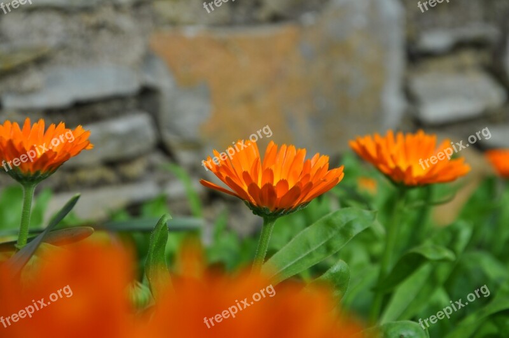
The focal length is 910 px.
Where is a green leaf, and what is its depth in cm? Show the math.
Pixel: (317, 242)
Edges: (266, 274), (372, 211)
Size in the image = √((372 - 266)² + (274 - 211)²) = 123 px
Physical size ≈ 5.4 cm
Depth = focal length × physical size / size in the image = 910 × 5.4 / 123 = 40.0 cm
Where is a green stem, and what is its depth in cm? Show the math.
Pixel: (387, 251)
Edges: (372, 323), (401, 186)
Size in the image = √((401 - 372)² + (323 - 186)²) = 140 px
Physical size ≈ 7.3 cm
Depth = focal length × physical size / size in the image = 910 × 7.3 / 140 = 47.5 cm
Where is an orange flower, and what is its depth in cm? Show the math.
Pixel: (273, 177)
Edges: (201, 180), (340, 180)
Size in the image = 340 - 201 = 139 px
Physical size ≈ 5.5 cm
Depth = focal length × physical size / size in the image = 910 × 5.5 / 139 = 36.0 cm
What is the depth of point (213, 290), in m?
0.25
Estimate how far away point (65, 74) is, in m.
0.71
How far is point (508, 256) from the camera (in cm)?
65.8
